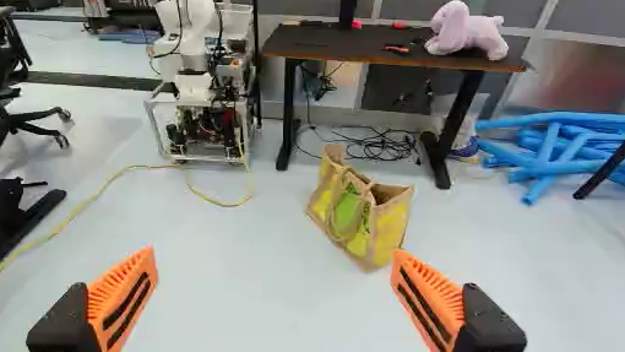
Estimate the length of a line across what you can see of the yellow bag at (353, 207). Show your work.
Real span ≈ 42.8 cm
Opposite edges: (317, 187), (404, 235)
Apparent span = √((404 − 317)² + (235 − 187)²) = 99 px
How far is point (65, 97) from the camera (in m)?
2.471
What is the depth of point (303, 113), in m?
2.078
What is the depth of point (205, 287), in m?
1.129
